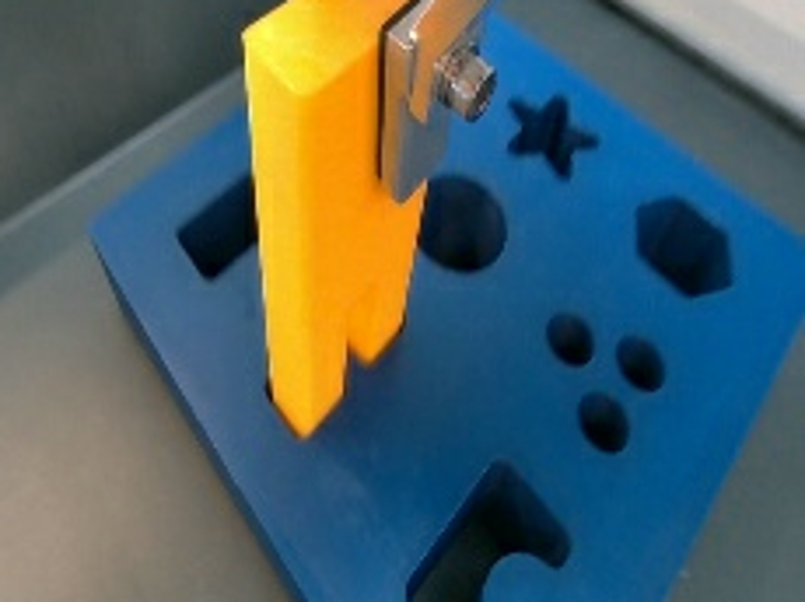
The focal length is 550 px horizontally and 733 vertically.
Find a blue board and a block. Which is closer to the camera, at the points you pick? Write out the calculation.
Blue board: at (596, 327), depth ≈ 21.5 cm
Block: at (337, 250), depth ≈ 15.0 cm
Comparison: 15.0 < 21.5
Closer: block
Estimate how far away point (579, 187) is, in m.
0.25
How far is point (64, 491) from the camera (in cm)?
23.3
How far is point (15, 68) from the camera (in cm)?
28.1
